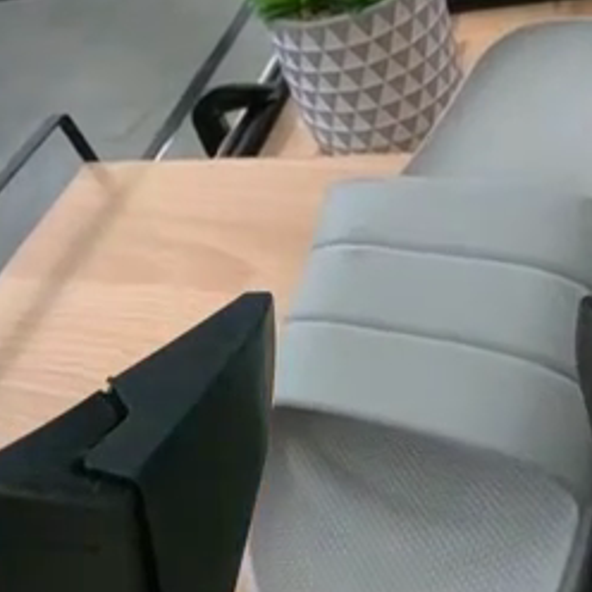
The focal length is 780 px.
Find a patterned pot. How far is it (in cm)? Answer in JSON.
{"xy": [368, 60], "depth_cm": 51.8}
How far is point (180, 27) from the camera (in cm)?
279.9
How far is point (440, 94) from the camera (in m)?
0.56
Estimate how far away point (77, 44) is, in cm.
298.2
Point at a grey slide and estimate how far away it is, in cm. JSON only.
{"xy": [428, 509], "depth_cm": 21.4}
